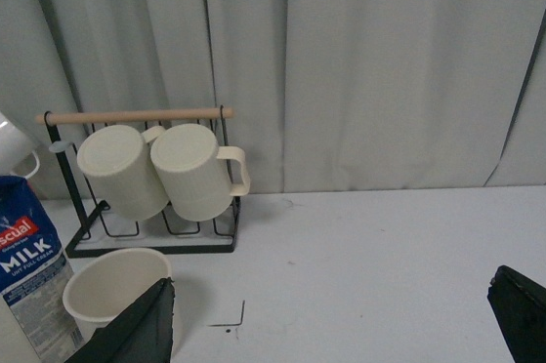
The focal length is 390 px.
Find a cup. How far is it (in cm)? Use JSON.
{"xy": [113, 158], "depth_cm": 42.2}
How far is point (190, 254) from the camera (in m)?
0.518
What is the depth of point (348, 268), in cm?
48.7
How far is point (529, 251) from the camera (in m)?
0.512
